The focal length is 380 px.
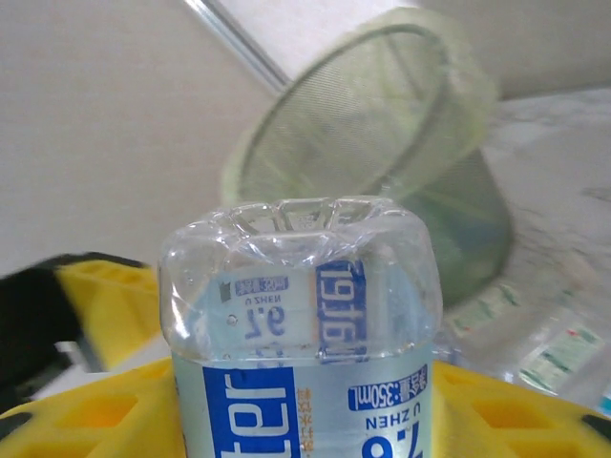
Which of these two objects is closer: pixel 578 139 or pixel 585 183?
pixel 585 183

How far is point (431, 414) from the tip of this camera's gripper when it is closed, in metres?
0.032

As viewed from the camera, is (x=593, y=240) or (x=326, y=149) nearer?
(x=593, y=240)

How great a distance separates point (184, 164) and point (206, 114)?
0.118m

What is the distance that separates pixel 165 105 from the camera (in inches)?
28.82

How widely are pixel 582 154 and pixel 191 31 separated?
2.351 feet

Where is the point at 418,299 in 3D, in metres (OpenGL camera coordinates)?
(0.020, -0.012, -0.065)

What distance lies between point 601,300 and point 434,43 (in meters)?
0.324

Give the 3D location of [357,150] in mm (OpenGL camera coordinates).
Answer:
(77, 121, -556)

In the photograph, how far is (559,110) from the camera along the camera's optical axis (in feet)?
1.772

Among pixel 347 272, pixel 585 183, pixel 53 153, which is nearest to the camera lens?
pixel 347 272

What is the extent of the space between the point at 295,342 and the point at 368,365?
0.042ft

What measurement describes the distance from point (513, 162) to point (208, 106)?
0.589 m

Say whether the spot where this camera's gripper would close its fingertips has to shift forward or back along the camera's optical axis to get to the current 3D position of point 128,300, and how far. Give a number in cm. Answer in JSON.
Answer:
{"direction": "forward", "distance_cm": 8.2}

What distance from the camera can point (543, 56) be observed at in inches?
21.19

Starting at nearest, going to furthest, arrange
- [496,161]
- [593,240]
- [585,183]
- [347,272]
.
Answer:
[347,272], [593,240], [585,183], [496,161]

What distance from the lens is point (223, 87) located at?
811 mm

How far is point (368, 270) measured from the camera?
6.3 centimetres

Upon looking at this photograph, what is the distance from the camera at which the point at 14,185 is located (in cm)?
58.5

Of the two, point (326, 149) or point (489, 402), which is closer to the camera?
point (489, 402)

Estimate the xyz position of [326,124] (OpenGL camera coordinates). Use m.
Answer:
(0.030, 0.150, -0.523)

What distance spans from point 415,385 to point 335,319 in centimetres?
2.0

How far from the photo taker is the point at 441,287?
45.3 cm

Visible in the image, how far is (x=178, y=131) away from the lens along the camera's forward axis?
755mm

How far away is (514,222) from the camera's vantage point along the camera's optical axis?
50.5 cm

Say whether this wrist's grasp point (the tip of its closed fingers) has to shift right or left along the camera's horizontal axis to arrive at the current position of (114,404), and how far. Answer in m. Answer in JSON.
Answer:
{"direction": "left", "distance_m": 0.037}

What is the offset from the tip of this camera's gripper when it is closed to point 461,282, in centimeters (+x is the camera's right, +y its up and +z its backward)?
(18.9, -2.6, -36.0)
